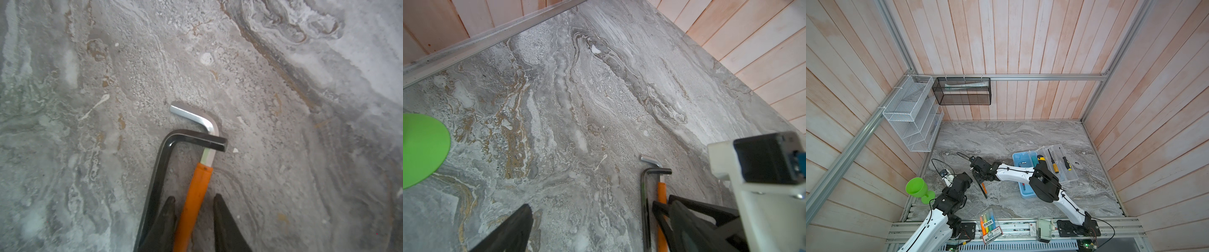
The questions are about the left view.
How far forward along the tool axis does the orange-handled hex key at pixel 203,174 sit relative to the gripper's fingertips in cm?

0.5 cm

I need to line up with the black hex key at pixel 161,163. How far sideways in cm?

2.1 cm to the left

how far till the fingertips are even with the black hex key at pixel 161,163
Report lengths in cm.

1.6 cm

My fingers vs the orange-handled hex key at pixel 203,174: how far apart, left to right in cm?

0.8 cm to the right

